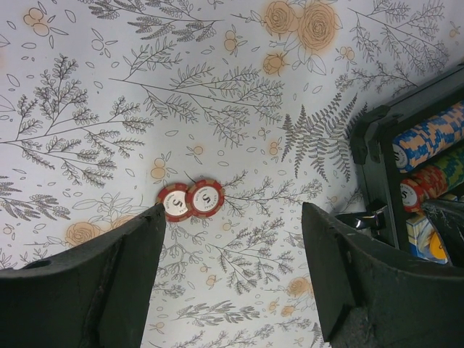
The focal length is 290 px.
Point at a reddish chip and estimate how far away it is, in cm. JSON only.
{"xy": [205, 196], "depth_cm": 27.8}
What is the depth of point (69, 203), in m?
0.244
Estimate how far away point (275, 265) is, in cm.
34.2
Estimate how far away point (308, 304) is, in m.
0.383
